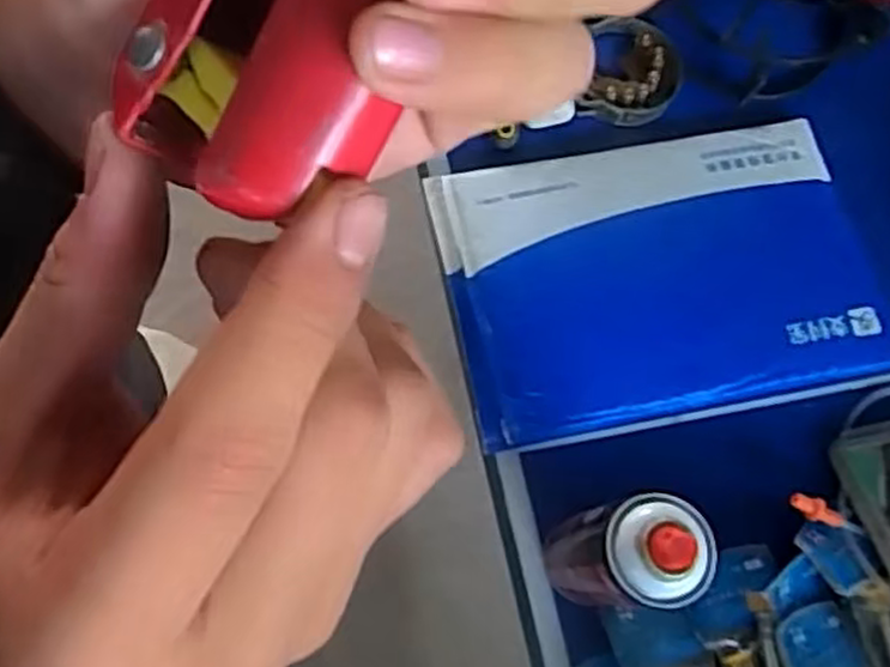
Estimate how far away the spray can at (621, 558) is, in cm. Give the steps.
Opposite edges: (544, 553), (719, 554)
Actual size ≈ 11.2 cm
Size in the image = √((719 - 544)² + (554 - 553)²) = 175 px
Focal length ≈ 870 px
Distance from the camera = focal length · actual size / size in the image = 870 · 11.2 / 175 = 55.7 cm
